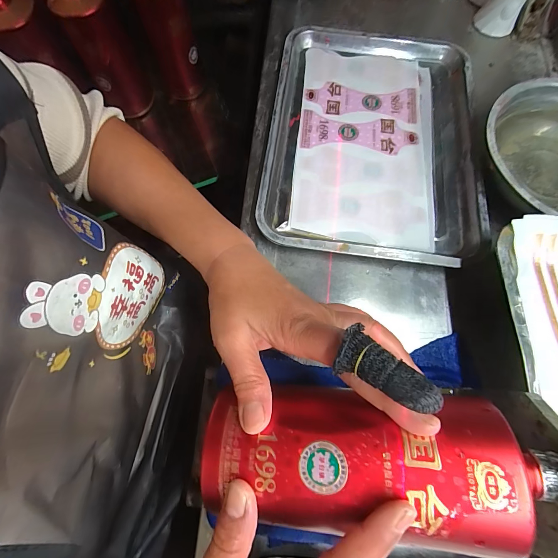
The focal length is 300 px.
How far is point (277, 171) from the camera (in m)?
0.367
